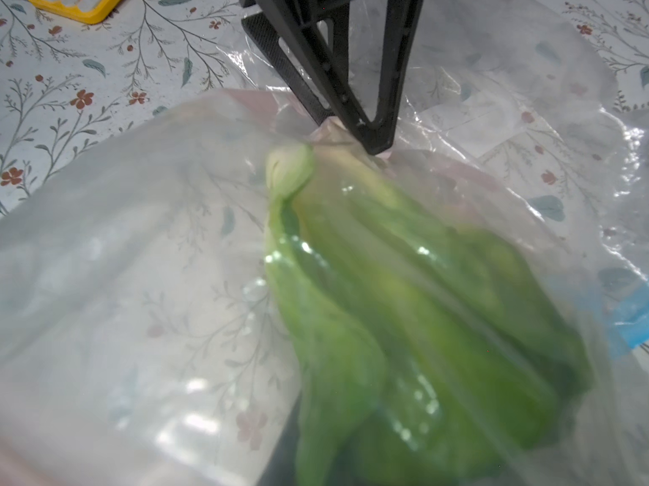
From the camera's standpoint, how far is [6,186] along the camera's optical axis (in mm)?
219

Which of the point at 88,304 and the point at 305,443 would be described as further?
the point at 88,304

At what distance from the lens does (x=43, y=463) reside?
6.15 inches

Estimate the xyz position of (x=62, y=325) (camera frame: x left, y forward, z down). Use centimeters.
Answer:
(15.8, 18.1, 4.7)

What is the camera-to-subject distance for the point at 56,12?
28.3 cm

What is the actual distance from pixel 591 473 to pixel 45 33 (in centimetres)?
51.8

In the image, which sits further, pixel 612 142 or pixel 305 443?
pixel 612 142

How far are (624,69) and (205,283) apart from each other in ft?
1.292

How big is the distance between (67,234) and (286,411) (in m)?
0.185

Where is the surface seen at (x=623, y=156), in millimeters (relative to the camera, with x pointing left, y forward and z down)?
(-235, 211, -63)

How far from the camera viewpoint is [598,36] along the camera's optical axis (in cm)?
26.0

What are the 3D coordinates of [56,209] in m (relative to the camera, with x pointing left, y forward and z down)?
(0.189, 0.210, -0.022)

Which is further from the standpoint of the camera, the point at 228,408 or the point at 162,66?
the point at 162,66

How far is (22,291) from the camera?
19.0cm

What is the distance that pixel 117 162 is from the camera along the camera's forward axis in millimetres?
223

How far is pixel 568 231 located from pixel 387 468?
0.689 ft

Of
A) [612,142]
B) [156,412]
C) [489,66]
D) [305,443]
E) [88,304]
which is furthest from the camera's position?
[489,66]

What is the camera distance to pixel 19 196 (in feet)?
0.708

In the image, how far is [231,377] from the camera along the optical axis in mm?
167

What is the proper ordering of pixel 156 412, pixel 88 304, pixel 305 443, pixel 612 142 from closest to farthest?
pixel 305 443 < pixel 156 412 < pixel 88 304 < pixel 612 142

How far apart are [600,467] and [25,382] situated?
314 millimetres

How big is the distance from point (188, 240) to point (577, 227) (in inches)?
10.64

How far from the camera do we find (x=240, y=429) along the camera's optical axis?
15.8 centimetres
